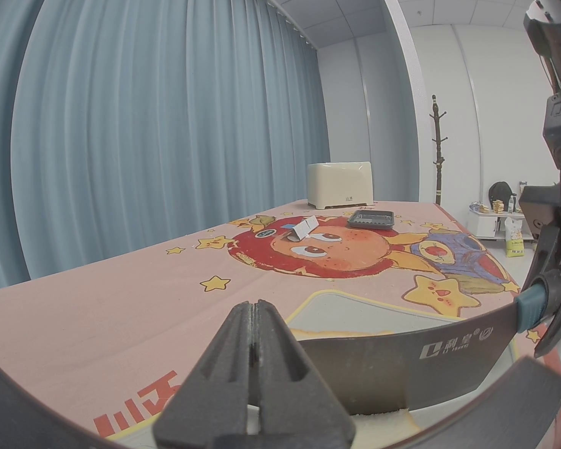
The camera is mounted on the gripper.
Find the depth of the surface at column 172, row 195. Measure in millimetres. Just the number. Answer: 888
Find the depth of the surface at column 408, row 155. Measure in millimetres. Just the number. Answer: 2275
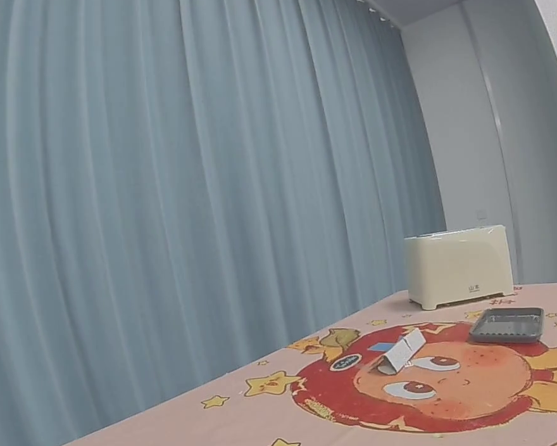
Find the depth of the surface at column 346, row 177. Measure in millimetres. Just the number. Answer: 1776
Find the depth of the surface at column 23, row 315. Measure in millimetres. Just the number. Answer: 654
